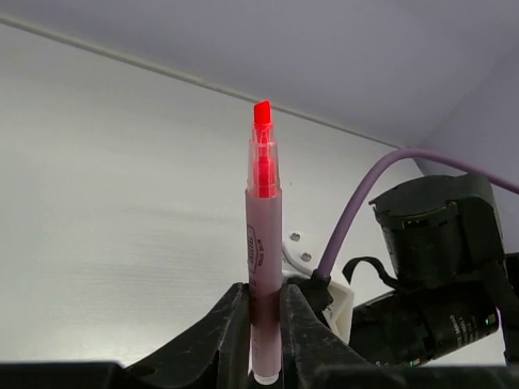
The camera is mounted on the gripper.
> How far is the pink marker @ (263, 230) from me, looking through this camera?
12.5 cm
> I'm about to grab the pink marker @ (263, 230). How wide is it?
1.1 cm
